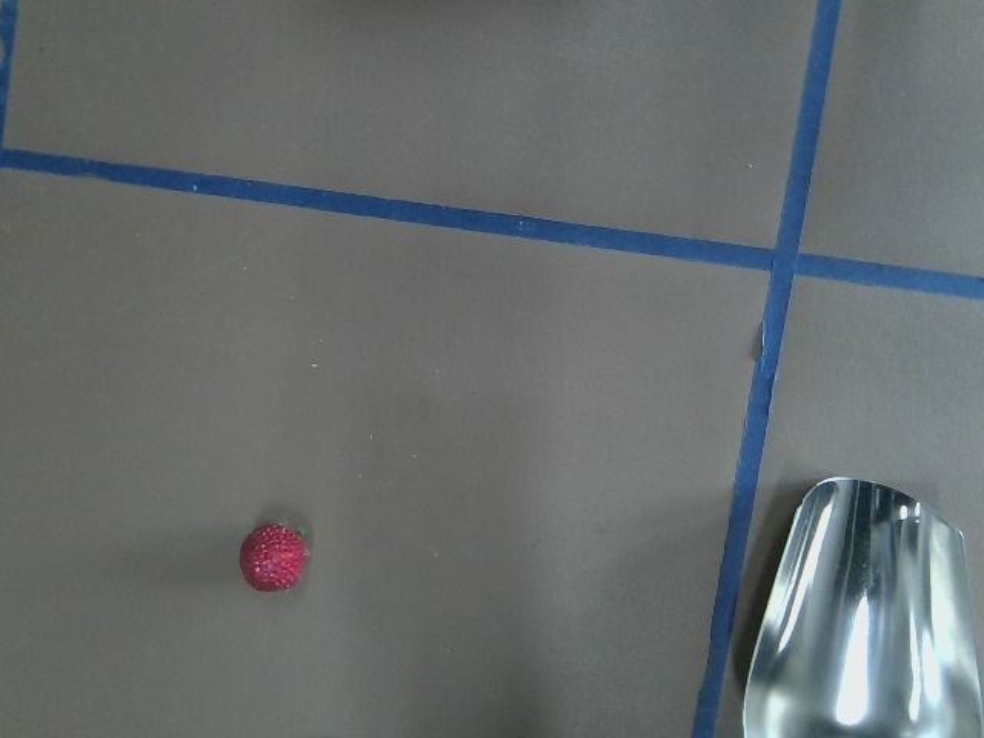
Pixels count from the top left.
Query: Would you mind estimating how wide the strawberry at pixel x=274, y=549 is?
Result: 1.2 in
